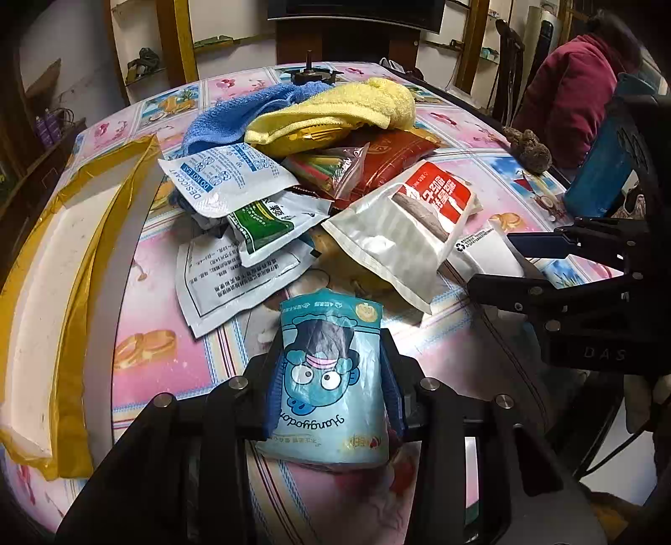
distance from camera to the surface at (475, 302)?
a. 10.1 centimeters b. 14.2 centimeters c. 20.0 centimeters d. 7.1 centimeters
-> b
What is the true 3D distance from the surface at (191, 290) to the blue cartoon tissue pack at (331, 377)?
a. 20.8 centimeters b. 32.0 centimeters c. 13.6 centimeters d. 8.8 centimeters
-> d
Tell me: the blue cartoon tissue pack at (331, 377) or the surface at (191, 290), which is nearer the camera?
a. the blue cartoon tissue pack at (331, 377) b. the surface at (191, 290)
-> a
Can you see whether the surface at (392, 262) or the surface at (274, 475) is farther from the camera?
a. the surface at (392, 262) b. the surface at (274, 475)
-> a
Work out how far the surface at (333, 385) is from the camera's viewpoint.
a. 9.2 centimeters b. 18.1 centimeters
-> a
